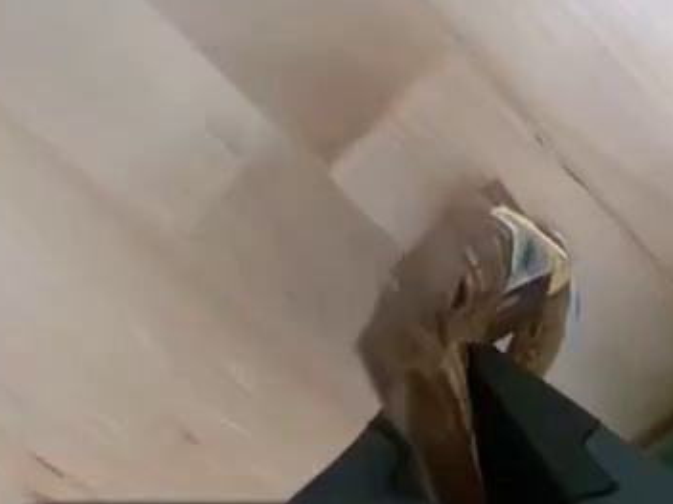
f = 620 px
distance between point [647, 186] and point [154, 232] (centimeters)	13.1
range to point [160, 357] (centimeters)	19.3
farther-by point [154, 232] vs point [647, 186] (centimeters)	3.0
